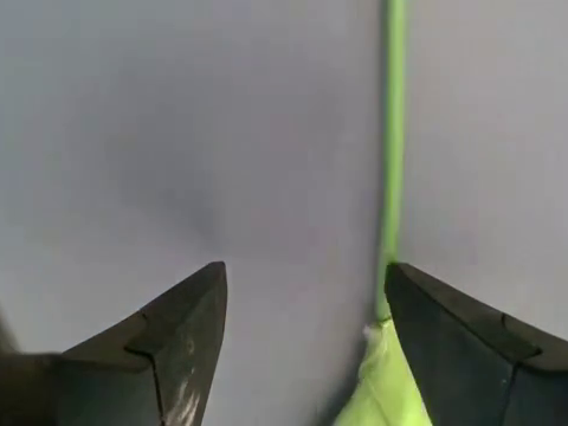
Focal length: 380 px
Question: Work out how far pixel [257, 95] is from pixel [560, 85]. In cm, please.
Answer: 7

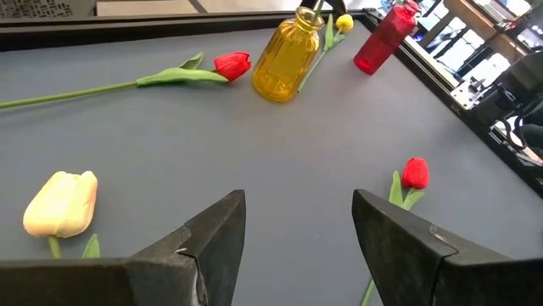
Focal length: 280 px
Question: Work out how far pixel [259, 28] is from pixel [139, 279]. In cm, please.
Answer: 48

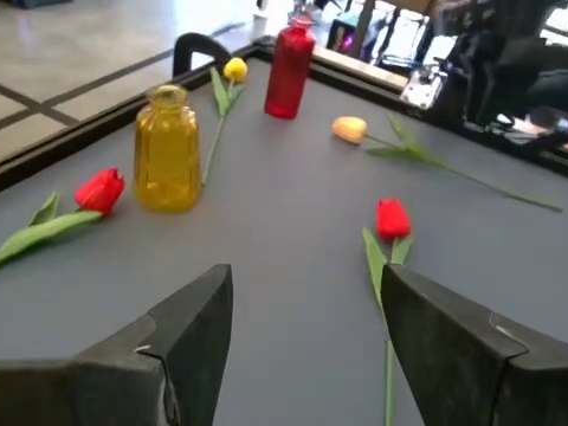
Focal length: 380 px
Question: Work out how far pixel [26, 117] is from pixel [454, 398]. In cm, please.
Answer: 221

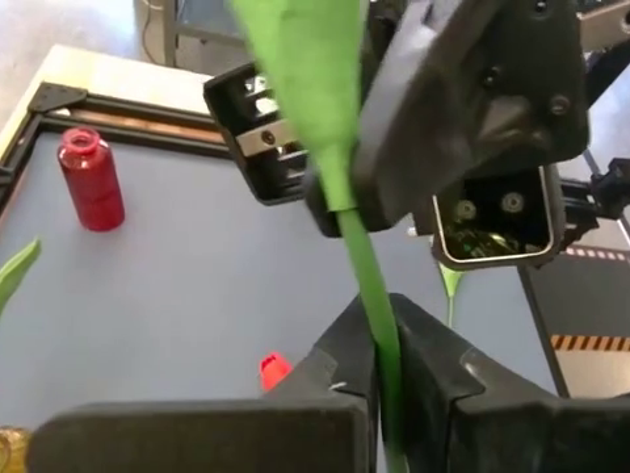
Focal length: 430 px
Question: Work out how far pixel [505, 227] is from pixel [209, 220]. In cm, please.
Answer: 48

